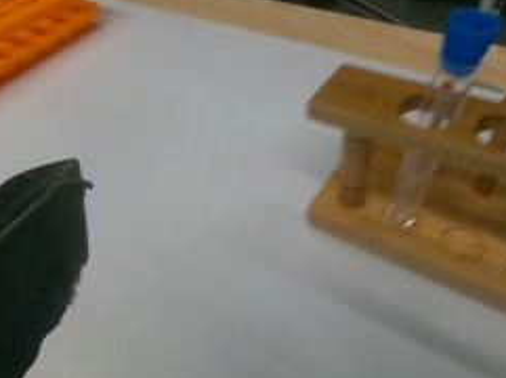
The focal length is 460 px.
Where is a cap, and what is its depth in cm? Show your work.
Position in the image: (473, 24)
Edge pixels: (451, 69), (480, 11)
Apparent size = sqrt((480 - 451)**2 + (69 - 11)**2) = 65 px
Real size ~ 2.1 cm
Distance from the camera = focal length * real size / apparent size = 460 * 2.1 / 65 = 14.9 cm
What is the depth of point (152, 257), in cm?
24.5
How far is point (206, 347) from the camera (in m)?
0.207
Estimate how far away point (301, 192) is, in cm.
26.9
